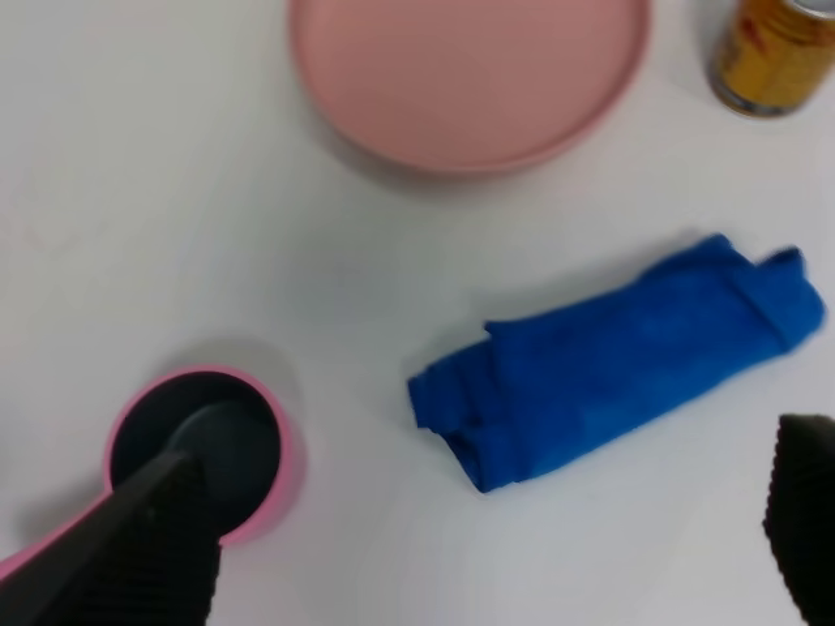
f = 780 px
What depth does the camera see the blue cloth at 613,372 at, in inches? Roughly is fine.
14

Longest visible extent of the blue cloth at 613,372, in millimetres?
189

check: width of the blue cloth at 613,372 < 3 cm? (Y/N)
N

